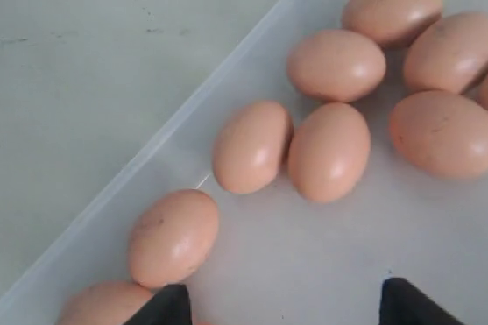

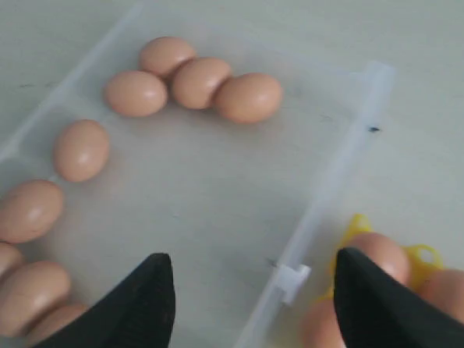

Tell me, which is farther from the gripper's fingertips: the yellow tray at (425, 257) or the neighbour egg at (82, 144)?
the neighbour egg
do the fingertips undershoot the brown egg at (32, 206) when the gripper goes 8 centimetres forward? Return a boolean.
true
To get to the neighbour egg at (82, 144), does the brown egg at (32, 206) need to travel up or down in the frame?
up
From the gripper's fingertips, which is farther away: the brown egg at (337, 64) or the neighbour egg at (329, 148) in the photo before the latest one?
the brown egg
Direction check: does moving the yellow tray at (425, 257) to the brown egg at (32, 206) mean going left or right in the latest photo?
left
